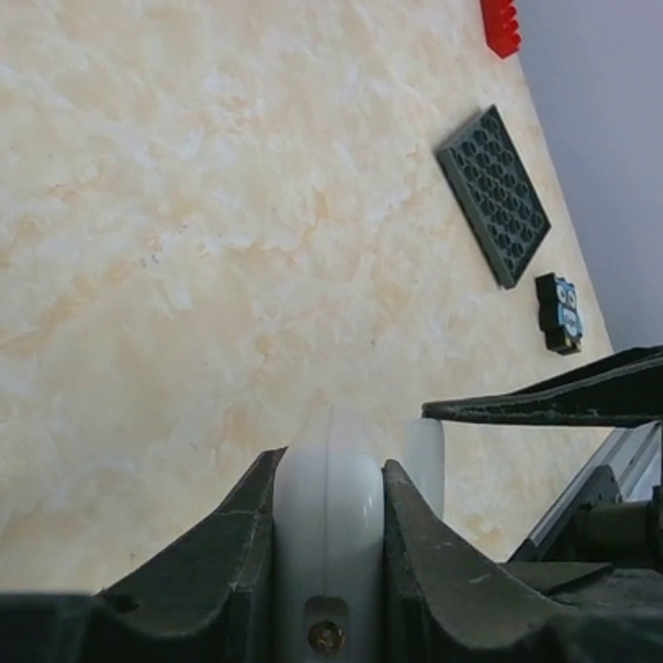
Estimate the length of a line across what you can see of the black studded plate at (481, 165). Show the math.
True size: about 13.4 cm
Opposite edges: (463, 125), (529, 263)
Size in the image = sqrt((529 - 463)^2 + (263 - 125)^2) = 153 px
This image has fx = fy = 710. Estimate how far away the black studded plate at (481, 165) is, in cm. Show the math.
Depth = focal length * true size / size in the image = 710 * 13.4 / 153 = 62.2 cm
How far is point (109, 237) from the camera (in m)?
0.311
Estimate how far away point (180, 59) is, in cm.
36.6
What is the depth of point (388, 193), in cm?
49.4
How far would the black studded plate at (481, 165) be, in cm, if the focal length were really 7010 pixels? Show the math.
Depth = focal length * true size / size in the image = 7010 * 13.4 / 153 = 613.9 cm
